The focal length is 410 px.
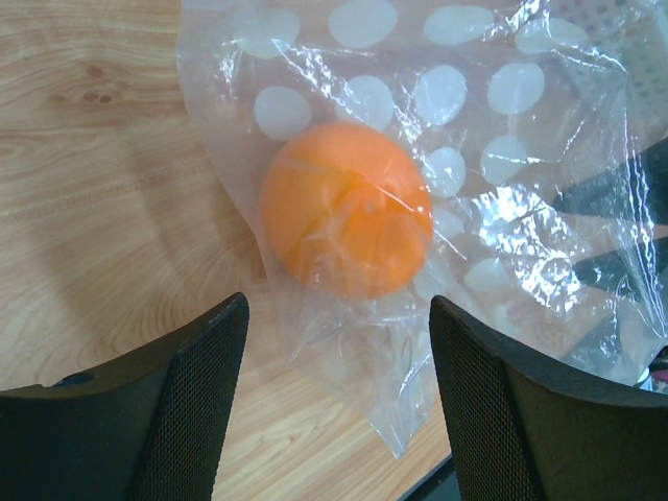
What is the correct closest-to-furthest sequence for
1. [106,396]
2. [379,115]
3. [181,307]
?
[106,396] < [181,307] < [379,115]

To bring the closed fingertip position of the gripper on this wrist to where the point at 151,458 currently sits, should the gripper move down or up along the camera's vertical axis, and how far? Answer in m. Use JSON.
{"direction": "down", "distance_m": 0.019}

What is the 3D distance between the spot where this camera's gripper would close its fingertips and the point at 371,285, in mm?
43

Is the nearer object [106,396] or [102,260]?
[106,396]

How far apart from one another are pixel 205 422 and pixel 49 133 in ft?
0.44

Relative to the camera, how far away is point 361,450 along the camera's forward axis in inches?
9.61

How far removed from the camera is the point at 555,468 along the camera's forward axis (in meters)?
0.07

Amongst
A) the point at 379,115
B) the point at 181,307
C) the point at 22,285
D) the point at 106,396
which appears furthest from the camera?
the point at 379,115

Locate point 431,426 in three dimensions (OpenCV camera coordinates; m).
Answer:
(0.061, 0.117, 0.274)

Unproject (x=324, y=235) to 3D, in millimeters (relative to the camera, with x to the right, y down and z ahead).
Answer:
(-7, -8, 177)

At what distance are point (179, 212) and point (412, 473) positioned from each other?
0.22m

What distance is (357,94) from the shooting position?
0.23 meters

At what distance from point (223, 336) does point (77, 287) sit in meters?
0.09

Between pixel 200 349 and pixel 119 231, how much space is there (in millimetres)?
101

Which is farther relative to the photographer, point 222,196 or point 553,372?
point 222,196

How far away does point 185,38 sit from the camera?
0.19 metres

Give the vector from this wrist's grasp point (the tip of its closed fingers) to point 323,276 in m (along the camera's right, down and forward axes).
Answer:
(-0.007, -0.010, 0.041)

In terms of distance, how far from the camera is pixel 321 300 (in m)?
0.23

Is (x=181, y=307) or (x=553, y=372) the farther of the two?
(x=181, y=307)

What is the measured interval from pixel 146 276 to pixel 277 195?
0.07m

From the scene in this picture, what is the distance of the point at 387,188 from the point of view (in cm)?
17.9

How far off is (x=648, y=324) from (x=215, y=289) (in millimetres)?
441

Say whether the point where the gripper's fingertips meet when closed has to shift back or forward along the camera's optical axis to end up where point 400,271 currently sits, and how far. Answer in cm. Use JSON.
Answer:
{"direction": "forward", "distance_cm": 4.0}

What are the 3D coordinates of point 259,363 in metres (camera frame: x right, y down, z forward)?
(-0.042, 0.057, 0.209)

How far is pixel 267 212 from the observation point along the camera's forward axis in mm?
183

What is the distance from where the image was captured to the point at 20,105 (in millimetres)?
156

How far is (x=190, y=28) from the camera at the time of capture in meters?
0.19
